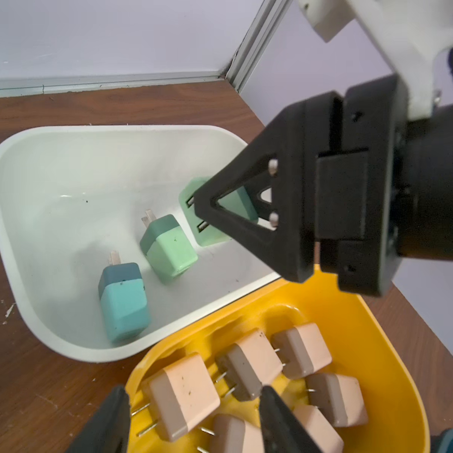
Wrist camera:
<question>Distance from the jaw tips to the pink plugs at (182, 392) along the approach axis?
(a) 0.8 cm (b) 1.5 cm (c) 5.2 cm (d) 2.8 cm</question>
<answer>c</answer>
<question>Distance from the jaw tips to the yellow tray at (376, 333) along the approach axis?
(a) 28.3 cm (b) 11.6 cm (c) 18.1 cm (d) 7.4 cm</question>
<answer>b</answer>
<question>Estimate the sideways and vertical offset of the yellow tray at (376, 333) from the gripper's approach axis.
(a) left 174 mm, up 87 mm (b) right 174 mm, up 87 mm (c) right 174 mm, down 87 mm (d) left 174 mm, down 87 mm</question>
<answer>c</answer>
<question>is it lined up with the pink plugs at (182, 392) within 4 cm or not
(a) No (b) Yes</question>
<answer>a</answer>
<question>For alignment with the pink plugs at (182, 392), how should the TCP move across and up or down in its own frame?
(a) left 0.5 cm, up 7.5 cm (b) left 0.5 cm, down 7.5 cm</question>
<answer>b</answer>
